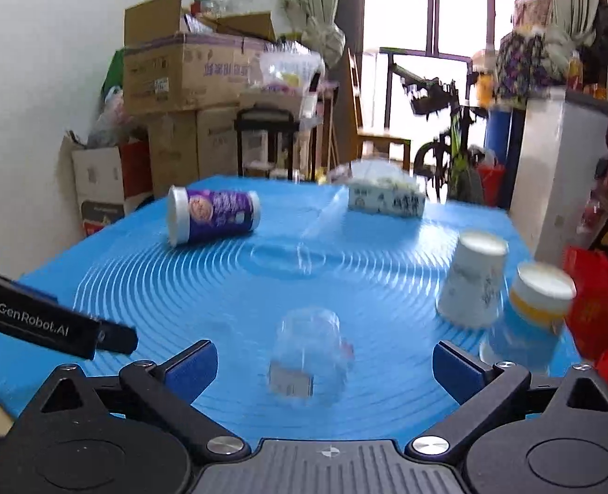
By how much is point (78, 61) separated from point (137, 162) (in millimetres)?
578

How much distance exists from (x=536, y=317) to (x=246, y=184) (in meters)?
0.673

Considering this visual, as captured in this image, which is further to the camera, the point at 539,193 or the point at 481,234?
the point at 539,193

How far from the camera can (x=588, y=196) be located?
108.7 cm

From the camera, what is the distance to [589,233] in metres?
0.962

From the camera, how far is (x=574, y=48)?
1241 mm

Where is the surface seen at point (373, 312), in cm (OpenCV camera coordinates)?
(6.9, 6.5, 33.7)

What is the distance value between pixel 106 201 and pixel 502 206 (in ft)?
7.029

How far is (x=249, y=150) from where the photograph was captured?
123.0cm

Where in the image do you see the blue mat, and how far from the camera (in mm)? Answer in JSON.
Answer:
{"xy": [238, 301], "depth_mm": 354}

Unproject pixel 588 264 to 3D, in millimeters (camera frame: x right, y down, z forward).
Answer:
(864, 41, 803)

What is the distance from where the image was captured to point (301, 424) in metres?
0.215

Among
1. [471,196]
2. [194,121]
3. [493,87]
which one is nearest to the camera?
[471,196]

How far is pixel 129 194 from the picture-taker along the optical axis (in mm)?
1141

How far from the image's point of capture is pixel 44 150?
1056 millimetres

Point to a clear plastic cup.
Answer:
[309, 357]

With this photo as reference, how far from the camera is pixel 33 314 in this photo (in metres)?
0.117

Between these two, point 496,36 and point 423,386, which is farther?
point 496,36

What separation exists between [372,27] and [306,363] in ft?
9.509
